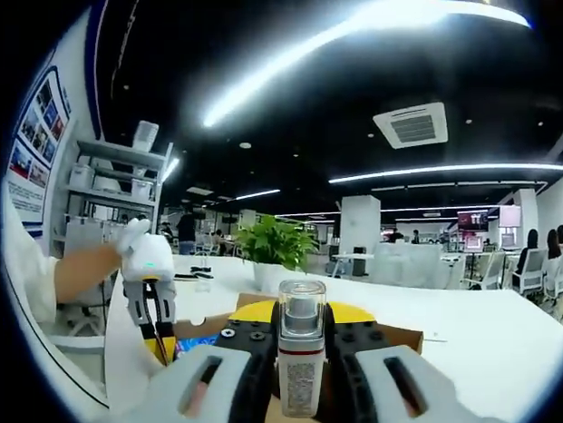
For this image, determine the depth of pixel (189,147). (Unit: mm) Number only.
3515

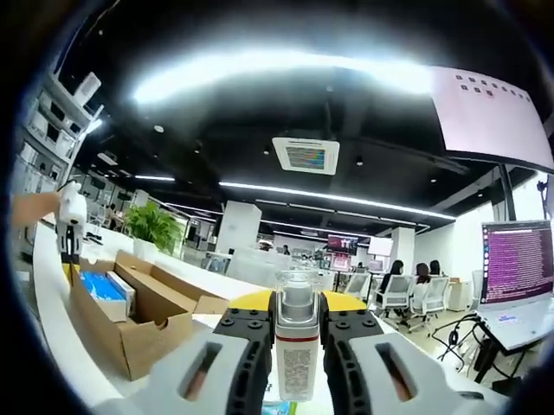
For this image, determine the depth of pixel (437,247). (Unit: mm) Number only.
4130

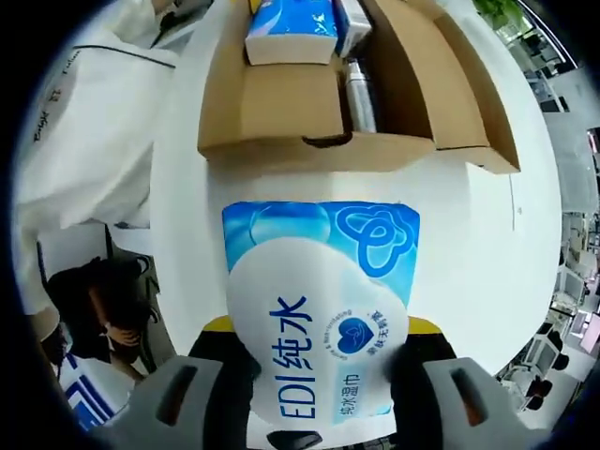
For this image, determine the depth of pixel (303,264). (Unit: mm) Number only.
67

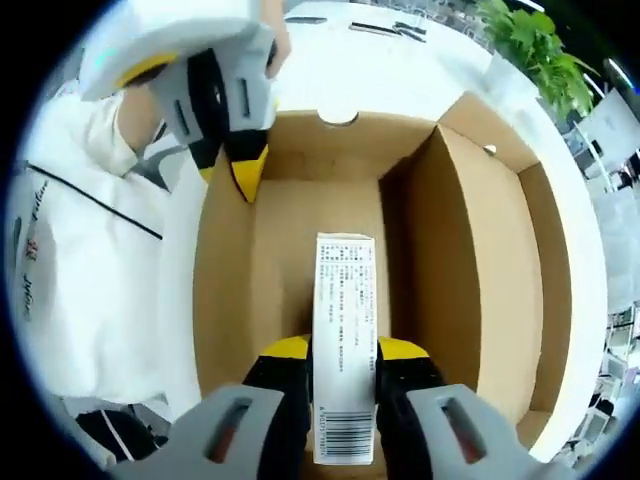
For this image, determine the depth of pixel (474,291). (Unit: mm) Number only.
103

